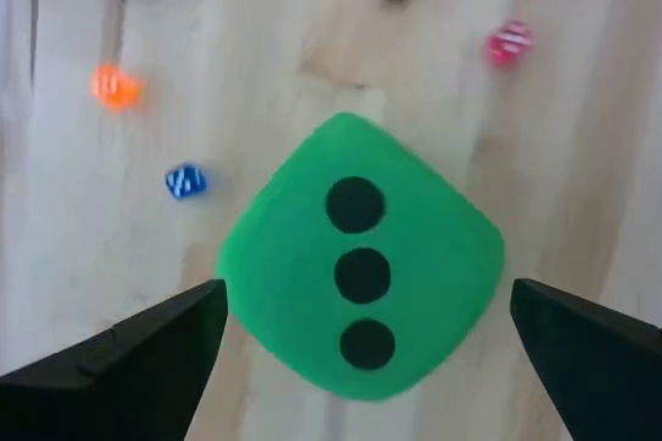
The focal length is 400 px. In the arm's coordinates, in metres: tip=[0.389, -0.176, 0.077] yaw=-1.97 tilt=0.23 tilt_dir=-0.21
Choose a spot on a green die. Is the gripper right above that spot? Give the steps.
Green die: at (363, 276)
Where the gripper would land: (371, 286)
Gap right in the image: about -0.001 m
Gap up in the image: about 0.003 m
Image right, in the arm's axes = (cos(yaw), sin(yaw)) = (cos(-1.97), sin(-1.97)) = (-0.389, -0.921)
Image up, in the arm's axes = (-sin(yaw), cos(yaw)) = (0.921, -0.389)
Move = gap right * image right + gap up * image up = -0.001 * (-0.389, -0.921) + 0.003 * (0.921, -0.389) = (0.003, 0.000) m
New position = tip + move = (0.389, -0.176) + (0.003, 0.000) = (0.392, -0.176) m
Distance to move = sqrt(0.003^2 + 0.000^2) = 0.003 m
Lined up (within 0.02 m)? 0.003 < 0.02, so yes
